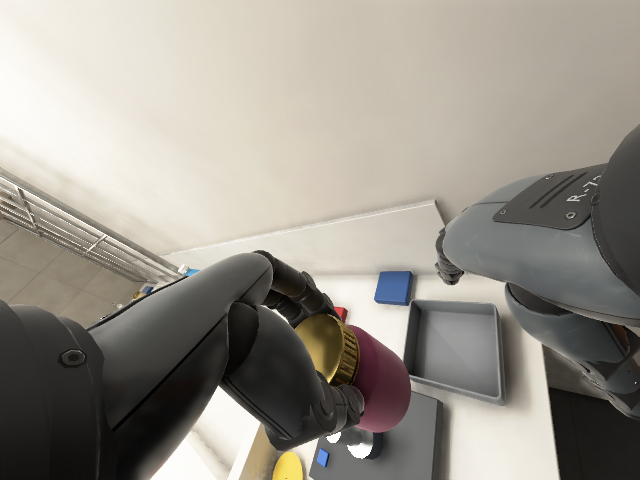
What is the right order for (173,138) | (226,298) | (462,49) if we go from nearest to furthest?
1. (226,298)
2. (462,49)
3. (173,138)

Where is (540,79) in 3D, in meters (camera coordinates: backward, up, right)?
(-0.215, 0.148, 0.203)

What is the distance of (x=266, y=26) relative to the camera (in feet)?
0.835

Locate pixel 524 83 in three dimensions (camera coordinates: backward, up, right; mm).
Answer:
(-221, 148, 193)

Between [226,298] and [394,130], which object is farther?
[394,130]

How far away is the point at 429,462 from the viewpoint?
0.333 m

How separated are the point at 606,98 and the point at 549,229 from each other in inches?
9.87

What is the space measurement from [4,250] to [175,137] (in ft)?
8.357

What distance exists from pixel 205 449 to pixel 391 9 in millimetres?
858

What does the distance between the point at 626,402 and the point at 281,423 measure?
6.40 inches

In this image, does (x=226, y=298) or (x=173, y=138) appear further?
(x=173, y=138)

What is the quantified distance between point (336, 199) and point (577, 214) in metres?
0.379

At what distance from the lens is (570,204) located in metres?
0.081

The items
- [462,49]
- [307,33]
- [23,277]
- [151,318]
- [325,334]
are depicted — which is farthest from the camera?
[23,277]

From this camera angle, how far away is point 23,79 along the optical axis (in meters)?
0.470

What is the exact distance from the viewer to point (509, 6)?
187mm

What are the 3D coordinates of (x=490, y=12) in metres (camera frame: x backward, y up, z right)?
(-0.193, 0.188, 0.141)

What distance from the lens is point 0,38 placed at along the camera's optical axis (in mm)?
401

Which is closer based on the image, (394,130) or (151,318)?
(151,318)

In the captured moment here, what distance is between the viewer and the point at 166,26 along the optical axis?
0.290 meters

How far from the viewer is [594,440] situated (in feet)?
2.614

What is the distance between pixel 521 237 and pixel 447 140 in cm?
24.3

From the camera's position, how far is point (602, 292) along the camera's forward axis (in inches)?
2.65
